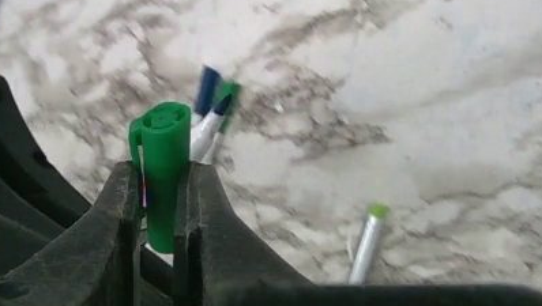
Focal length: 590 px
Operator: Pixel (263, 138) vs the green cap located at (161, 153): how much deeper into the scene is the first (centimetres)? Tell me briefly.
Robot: 31.1 cm.
